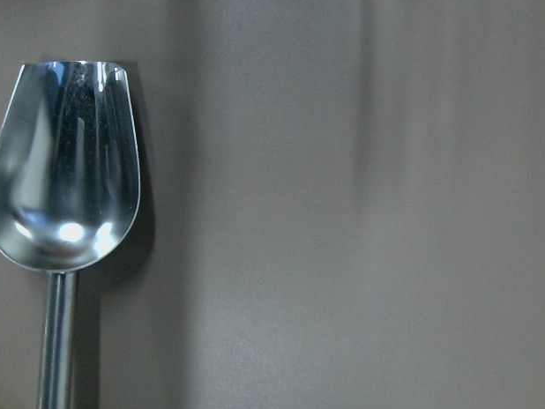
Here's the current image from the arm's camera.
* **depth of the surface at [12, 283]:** 29.5 centimeters
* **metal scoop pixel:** [63, 172]
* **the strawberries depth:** not in the image
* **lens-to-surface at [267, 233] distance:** 30.1 centimeters
